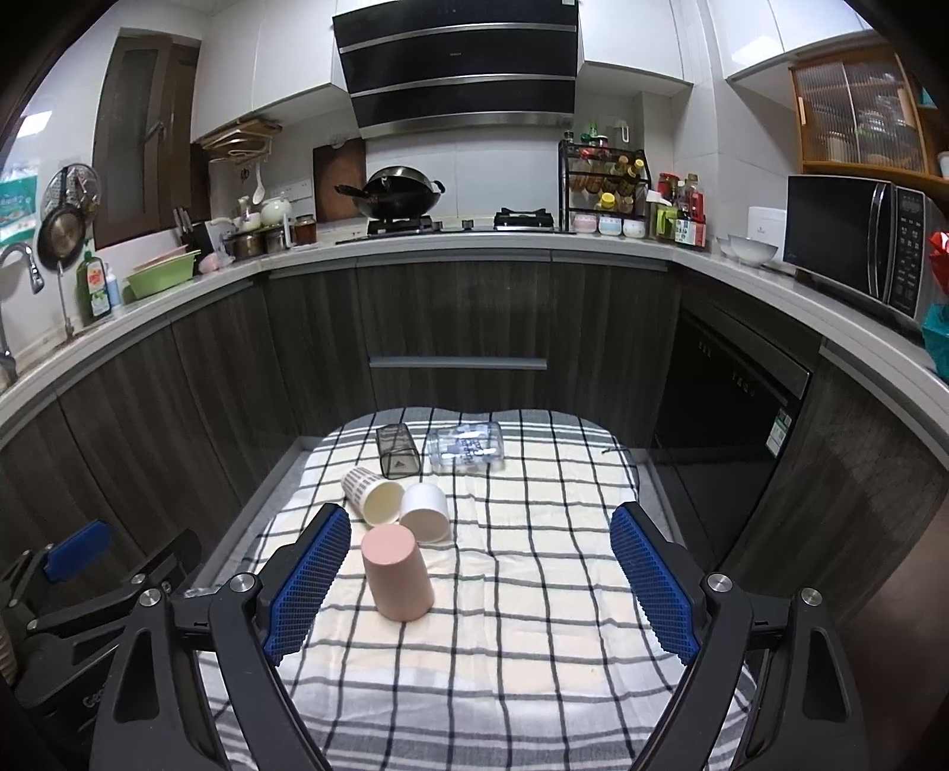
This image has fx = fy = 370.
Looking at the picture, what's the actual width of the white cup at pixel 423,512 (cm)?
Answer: roughly 6.2cm
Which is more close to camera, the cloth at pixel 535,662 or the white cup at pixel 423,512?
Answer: the cloth
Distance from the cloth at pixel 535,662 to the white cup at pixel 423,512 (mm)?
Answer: roughly 232mm
